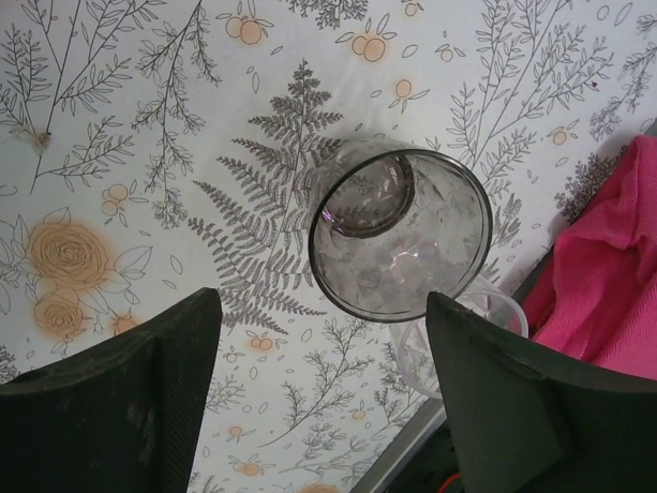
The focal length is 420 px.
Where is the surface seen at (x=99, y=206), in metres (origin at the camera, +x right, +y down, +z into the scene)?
(-0.121, -0.021, 0.218)

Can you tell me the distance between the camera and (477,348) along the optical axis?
0.10 metres

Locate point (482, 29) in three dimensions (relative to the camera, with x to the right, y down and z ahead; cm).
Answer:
(7.7, -10.8, 20.8)

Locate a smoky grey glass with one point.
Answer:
(400, 236)

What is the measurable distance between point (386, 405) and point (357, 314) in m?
0.16

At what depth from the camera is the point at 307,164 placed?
22.4 cm

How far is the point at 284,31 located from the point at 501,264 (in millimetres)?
186

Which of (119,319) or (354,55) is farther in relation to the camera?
(119,319)

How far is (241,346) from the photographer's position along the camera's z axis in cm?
26.7

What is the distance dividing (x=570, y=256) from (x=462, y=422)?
0.612 ft

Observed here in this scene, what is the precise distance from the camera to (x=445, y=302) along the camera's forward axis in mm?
127

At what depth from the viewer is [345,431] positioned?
31.2cm

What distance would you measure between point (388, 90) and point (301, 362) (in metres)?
0.18

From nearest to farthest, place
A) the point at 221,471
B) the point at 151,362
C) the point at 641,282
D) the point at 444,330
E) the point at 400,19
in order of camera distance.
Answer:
the point at 151,362 < the point at 444,330 < the point at 400,19 < the point at 641,282 < the point at 221,471

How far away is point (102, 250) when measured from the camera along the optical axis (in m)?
0.23

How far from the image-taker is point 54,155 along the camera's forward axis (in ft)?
0.67

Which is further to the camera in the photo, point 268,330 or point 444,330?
point 268,330

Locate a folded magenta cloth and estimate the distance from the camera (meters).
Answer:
(612,277), 0.241 meters

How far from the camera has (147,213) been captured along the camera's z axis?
0.22 meters
